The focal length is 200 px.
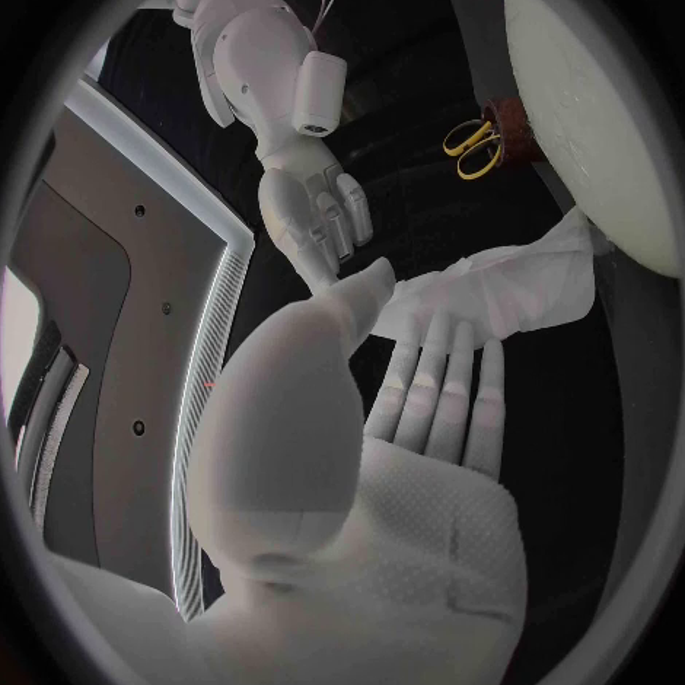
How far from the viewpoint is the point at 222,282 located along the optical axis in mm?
1200

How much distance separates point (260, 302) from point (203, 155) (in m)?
0.91

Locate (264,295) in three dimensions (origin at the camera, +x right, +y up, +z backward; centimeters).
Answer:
(-45.8, 22.4, -110.3)

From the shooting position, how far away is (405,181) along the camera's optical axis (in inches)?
30.64

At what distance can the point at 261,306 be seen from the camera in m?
1.08

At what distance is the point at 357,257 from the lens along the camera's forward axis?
794mm

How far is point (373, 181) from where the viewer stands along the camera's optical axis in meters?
0.88

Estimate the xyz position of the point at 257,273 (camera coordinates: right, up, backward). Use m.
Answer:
(-0.570, 0.371, -1.228)

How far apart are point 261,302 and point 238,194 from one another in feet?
2.29

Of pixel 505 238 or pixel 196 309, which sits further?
pixel 196 309

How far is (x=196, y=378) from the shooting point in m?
1.04

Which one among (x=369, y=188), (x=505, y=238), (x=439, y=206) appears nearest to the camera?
(x=505, y=238)

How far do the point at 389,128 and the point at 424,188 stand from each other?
0.43 metres

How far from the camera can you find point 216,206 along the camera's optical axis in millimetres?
1131

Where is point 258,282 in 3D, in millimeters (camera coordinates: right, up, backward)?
(-537, 311, -1186)

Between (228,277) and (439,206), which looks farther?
(228,277)

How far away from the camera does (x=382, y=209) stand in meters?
0.80

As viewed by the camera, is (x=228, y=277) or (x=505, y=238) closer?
(x=505, y=238)

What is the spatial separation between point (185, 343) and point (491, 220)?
1625mm

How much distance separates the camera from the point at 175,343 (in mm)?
968

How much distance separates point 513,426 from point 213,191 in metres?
1.85

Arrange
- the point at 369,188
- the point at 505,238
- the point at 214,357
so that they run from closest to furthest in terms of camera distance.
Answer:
the point at 505,238, the point at 369,188, the point at 214,357

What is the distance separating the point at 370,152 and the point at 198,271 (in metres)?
1.23
